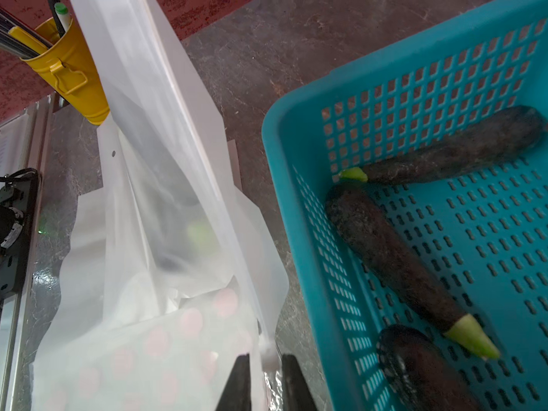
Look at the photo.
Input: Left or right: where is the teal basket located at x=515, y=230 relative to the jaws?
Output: right
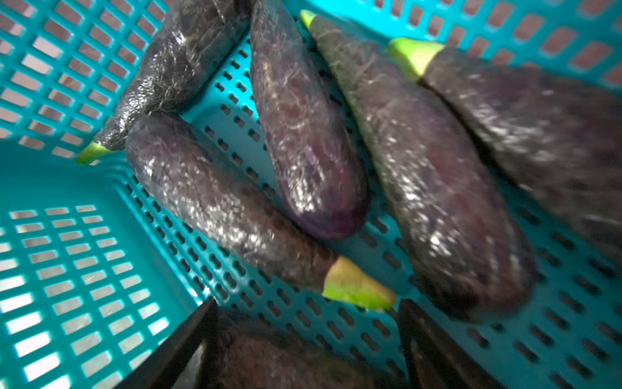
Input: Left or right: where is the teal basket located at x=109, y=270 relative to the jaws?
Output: left
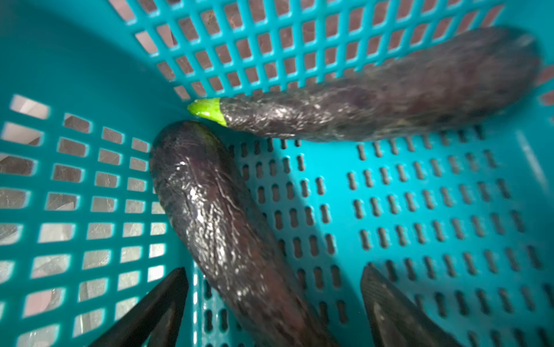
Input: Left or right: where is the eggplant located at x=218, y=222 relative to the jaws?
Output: left
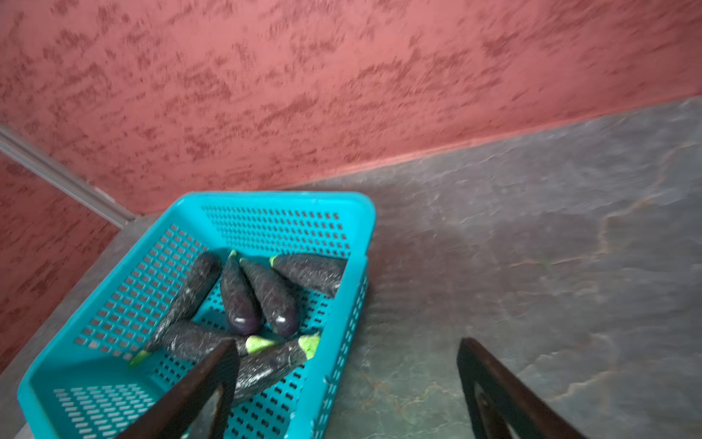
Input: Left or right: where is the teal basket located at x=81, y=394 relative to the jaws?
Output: left
